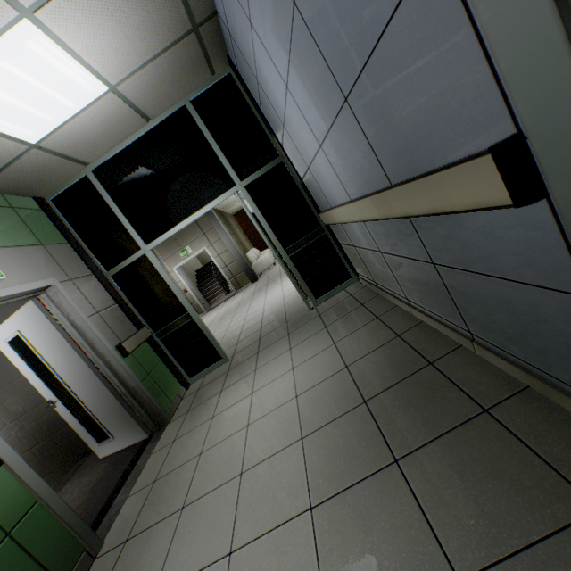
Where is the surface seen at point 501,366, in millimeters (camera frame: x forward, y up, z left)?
(1516, -429, -1149)

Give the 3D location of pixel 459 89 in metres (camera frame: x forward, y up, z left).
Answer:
(0.80, 0.55, -0.49)

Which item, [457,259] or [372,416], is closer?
[457,259]

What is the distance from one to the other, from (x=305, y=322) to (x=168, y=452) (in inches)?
84.5

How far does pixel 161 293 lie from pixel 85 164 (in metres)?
1.92

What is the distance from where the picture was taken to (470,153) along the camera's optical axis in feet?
2.95

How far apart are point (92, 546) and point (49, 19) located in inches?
148

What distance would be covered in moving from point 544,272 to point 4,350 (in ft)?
16.5

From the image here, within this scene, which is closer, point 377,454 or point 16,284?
point 377,454

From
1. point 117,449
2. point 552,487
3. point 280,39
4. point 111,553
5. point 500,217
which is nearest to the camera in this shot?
point 500,217

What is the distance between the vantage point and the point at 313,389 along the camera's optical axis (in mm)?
2393

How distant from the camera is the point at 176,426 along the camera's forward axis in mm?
3357

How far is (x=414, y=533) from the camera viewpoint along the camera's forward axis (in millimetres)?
1122

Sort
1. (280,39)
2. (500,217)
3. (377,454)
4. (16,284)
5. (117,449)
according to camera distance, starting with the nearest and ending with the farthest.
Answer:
(500,217), (377,454), (280,39), (16,284), (117,449)

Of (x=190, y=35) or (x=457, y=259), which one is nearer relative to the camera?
(x=457, y=259)

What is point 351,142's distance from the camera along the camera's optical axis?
167cm

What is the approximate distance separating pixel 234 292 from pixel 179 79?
31.0 feet

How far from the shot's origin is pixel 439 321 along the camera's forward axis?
2.04 m

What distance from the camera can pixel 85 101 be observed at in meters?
2.77

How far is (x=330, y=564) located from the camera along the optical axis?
1193 millimetres

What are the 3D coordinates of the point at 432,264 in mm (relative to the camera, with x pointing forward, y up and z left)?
(1623, 119, -834)

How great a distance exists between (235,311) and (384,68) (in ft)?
23.4

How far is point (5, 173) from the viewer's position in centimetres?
301
